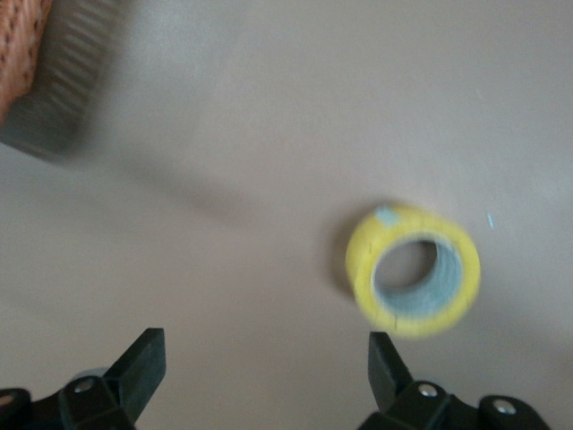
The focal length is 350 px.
Can you tell how far the surface at (72, 63) is from the camera?
A. 29 cm
B. 15 cm
C. 8 cm

A

how far away is the surface at (181, 90) from the camera in this shot
A. 30 cm
B. 11 cm
C. 50 cm
D. 18 cm

A

What's the depth of the surface at (474, 263) in this frame?
A. 29 cm
B. 79 cm
C. 131 cm
D. 48 cm

A

How far is the surface at (351, 46) from the surface at (181, 90)?
A. 15 cm
B. 28 cm

A

What depth does the camera see the surface at (222, 38) at?
A. 50 cm
B. 86 cm
C. 29 cm

C

